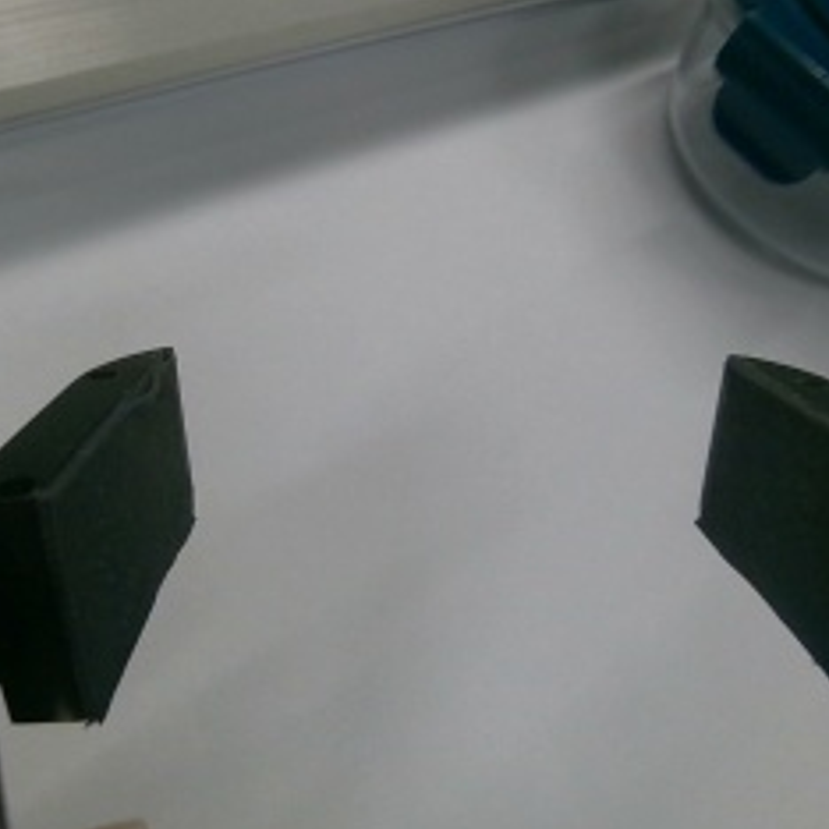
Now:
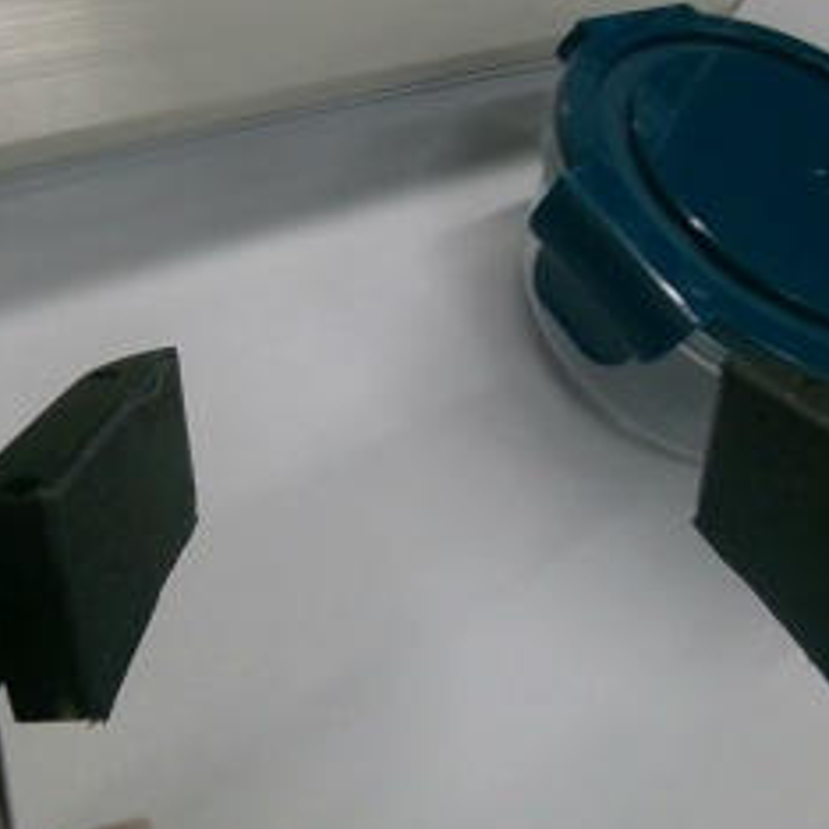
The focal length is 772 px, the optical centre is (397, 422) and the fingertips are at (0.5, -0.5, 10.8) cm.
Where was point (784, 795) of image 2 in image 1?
[802, 773]
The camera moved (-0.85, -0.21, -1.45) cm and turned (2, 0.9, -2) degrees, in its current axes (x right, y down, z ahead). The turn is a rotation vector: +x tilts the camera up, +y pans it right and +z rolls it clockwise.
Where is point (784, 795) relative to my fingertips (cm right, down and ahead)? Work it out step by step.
In image 1: (802, 773)
Lens distortion: small
Corrected for the turn = (802, 773) rotated by (-2, -0.9, 2) degrees = (780, 817)
Disparity in y = 817 - 795 = 22 px
Pixels from centre = 817 - 422 = 395 px
Depth = (focal length · move down - pixels from centre · move ahead) / disparity = (772 · (-0.21) - 395 · (-1.45)) / 22 = (-162.12 - (-572.75)) / 22 = 410.63 / 22 = 18.7 cm
Right of the camera = (x - centre x) · depth / focal length = (784 - 397) · 18.7 / 772 = 9.4 cm
Down from the camera = (y - centre y) · depth / focal length = (795 - 422) · 18.7 / 772 = 9.0 cm
Offset = (right, down, depth) - fingertips = (9.4, 9.0, 18.7) - (0.5, -0.5, 10.8) = (8.9, 9.5, 7.9) cm
Would the fingertips close on that exact spot? no
